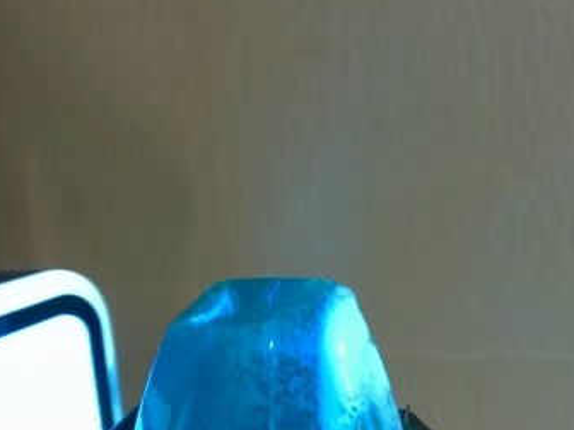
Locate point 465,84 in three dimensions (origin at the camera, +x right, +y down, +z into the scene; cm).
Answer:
(6.7, -4.9, 21.3)

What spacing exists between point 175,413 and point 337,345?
0.03 m

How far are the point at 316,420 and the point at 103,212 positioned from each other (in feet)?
0.64

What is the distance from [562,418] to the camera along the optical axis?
0.23 metres

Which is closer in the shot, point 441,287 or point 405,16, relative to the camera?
point 405,16

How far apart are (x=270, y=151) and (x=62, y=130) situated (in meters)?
0.09

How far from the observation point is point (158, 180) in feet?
0.79

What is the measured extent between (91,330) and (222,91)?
0.11m

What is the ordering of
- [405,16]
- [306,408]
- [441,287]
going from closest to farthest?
[306,408]
[405,16]
[441,287]

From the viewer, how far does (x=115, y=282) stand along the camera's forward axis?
25.5 centimetres

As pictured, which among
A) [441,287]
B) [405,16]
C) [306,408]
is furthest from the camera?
[441,287]

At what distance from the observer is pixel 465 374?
0.24 meters

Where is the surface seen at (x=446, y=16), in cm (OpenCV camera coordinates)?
(5.9, -7.4, 20.8)

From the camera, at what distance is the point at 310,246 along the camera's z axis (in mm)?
237

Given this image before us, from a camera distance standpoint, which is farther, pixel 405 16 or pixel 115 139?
pixel 115 139

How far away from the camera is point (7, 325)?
156 mm

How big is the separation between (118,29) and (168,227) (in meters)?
0.09

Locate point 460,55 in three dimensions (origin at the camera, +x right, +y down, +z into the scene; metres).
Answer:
(0.065, -0.060, 0.211)

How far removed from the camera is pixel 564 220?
0.22 m

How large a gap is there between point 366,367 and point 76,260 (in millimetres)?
200

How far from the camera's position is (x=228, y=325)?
8.7 cm

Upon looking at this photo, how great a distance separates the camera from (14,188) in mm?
250

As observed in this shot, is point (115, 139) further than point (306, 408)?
Yes
